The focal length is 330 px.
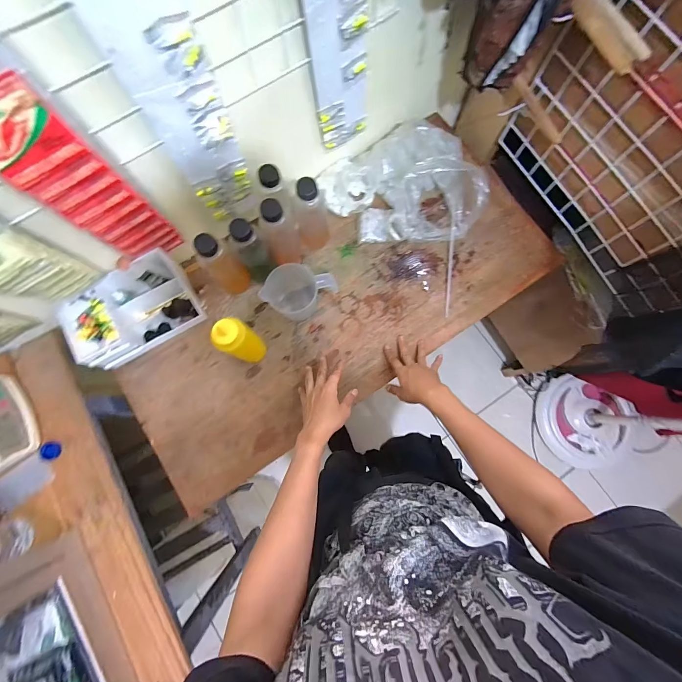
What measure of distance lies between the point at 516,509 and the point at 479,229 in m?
0.598

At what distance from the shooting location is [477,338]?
4.736 feet

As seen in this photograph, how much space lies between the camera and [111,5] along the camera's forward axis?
32.1 centimetres

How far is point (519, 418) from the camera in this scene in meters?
1.404

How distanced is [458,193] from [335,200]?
0.902 feet

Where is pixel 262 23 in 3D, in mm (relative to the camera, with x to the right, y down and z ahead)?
(-103, -416, 427)

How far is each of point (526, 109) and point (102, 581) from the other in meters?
1.226

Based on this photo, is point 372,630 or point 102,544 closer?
point 372,630

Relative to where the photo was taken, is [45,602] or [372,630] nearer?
[372,630]

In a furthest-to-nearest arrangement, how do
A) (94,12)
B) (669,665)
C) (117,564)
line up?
(117,564) → (94,12) → (669,665)

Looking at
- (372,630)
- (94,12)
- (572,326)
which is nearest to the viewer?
(372,630)

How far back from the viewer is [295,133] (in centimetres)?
63.0

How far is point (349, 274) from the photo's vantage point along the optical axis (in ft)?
2.457

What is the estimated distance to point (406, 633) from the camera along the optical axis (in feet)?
0.804

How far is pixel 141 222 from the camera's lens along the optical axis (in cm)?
56.0

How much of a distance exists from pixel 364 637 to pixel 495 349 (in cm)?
137.5

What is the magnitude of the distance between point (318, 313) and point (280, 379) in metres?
0.169

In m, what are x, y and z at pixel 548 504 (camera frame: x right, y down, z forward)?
(0.242, 0.191, 0.380)

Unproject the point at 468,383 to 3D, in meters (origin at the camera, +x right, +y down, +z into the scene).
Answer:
(0.587, 0.196, 1.495)

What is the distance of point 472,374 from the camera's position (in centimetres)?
147.9

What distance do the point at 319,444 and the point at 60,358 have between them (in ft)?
1.777

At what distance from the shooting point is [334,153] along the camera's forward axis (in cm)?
72.5

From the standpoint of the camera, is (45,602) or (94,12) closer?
(94,12)
